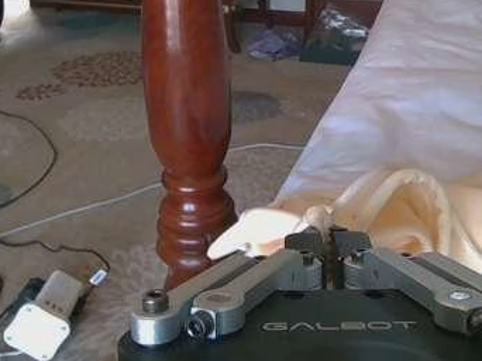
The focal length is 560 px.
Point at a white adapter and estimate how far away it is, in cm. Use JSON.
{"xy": [38, 329], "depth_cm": 104.2}
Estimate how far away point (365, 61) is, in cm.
82.9
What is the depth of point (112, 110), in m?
2.239
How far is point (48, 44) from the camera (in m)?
3.120
